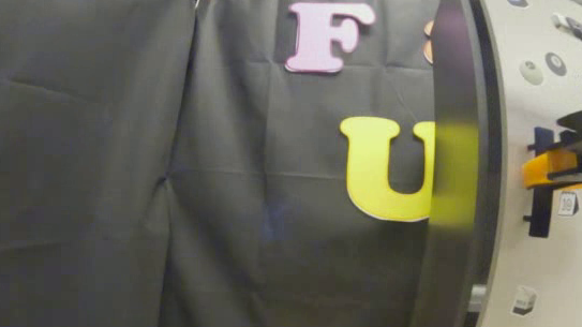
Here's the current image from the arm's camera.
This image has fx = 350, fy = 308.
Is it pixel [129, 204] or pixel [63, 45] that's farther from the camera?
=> Pixel [129, 204].
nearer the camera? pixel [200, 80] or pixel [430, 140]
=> Pixel [430, 140].
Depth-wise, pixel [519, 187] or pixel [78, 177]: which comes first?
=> Pixel [519, 187].
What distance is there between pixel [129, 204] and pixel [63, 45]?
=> 0.515 m.
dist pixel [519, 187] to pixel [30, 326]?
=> 0.956 m.
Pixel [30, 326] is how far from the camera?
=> 0.503 m.
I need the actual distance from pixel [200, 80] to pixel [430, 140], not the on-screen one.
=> 0.729 m.
